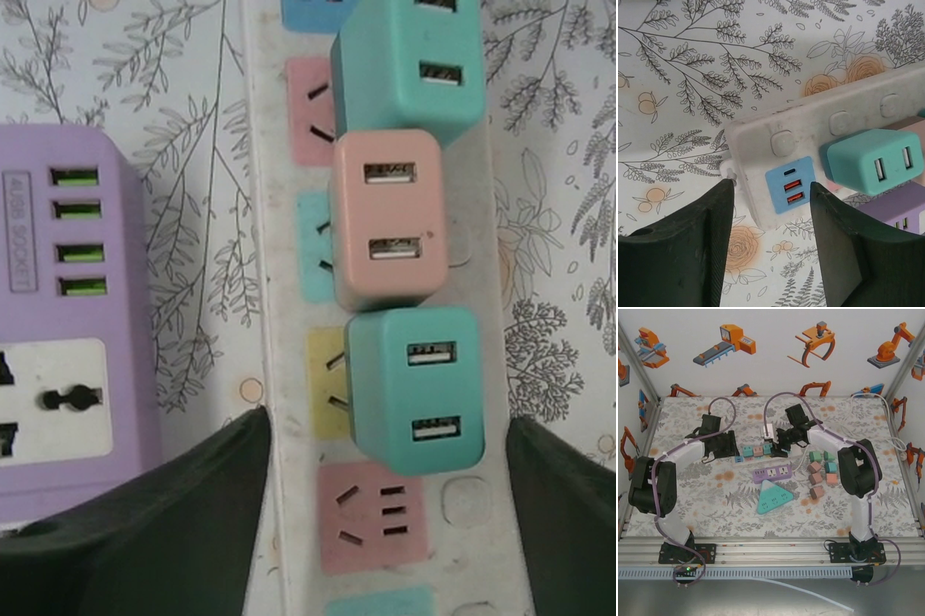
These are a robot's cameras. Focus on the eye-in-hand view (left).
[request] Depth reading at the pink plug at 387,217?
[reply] 0.137 metres
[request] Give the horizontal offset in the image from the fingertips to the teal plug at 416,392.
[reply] 0.007 metres to the right
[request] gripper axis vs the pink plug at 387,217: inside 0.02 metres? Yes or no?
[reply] No
